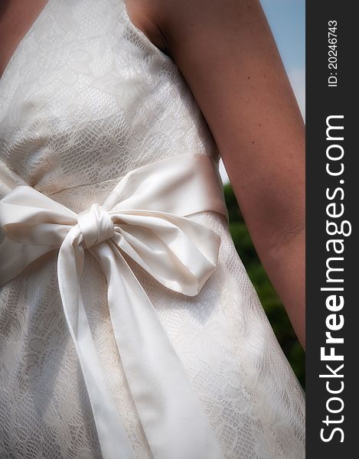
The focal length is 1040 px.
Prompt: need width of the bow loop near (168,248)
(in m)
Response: roughly 0.069 m

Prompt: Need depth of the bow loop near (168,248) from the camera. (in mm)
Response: Approximately 1079 mm.

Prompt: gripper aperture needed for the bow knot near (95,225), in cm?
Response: About 4.1 cm.

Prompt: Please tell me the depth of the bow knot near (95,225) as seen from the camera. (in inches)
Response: 41.7 in.

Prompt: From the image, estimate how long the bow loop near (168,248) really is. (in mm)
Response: It comes to about 123 mm.

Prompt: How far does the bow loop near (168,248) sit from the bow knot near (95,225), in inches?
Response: I get 3.2 in.

